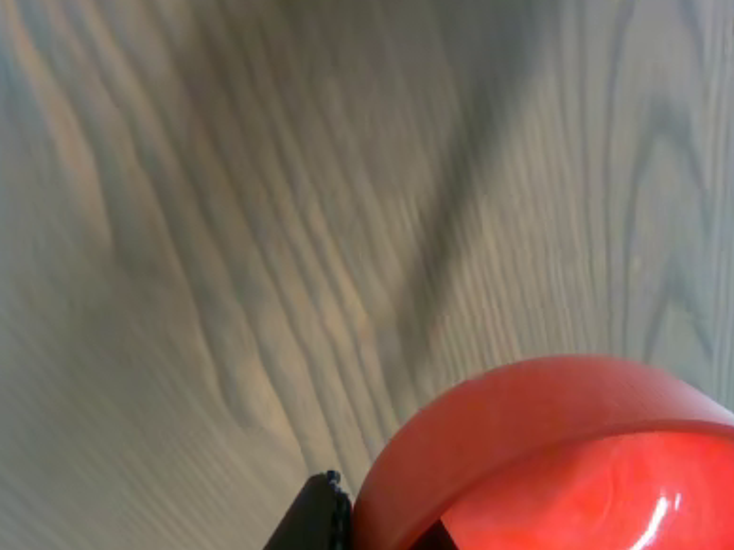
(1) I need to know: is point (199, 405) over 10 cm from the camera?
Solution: yes
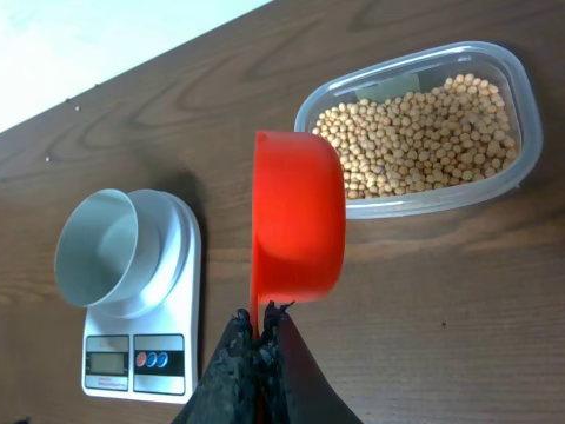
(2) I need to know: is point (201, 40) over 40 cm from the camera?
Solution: yes
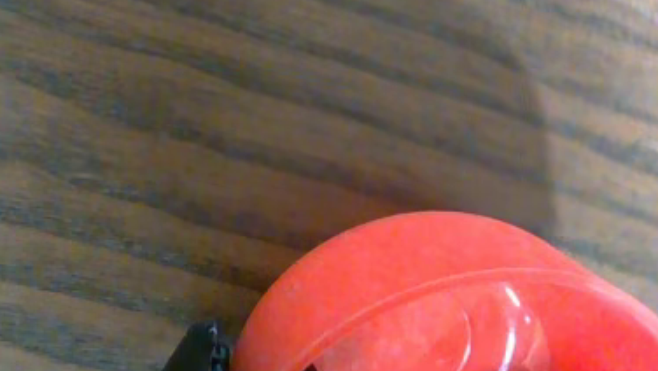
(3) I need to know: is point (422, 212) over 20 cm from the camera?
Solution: no
